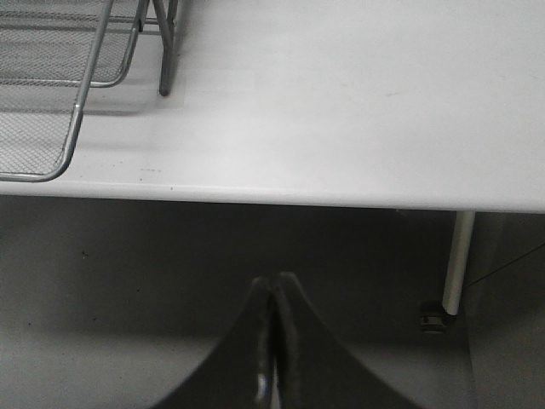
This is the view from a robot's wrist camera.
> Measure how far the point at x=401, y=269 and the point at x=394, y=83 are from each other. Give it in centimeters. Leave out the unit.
76.4
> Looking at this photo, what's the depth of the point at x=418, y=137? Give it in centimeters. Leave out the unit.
42.8
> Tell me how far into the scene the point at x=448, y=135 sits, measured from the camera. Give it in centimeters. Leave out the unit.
42.8
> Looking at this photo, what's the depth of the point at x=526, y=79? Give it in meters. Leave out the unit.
0.459
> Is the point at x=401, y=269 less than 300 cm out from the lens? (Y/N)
Y
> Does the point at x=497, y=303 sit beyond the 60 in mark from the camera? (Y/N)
N
